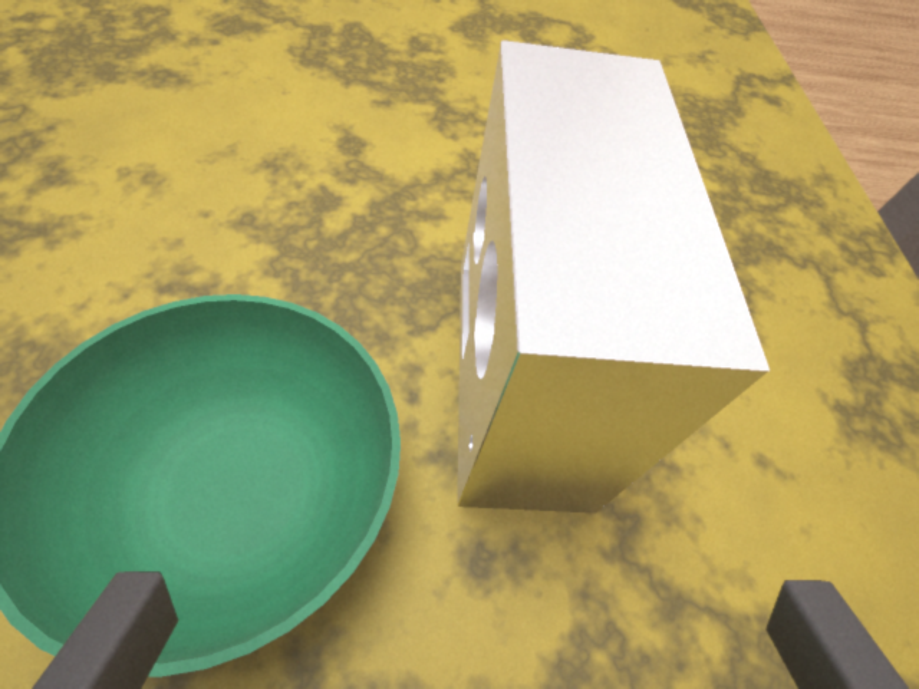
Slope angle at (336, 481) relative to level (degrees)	38
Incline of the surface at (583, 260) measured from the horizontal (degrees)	0
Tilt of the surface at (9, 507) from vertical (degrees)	12
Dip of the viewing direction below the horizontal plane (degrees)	56
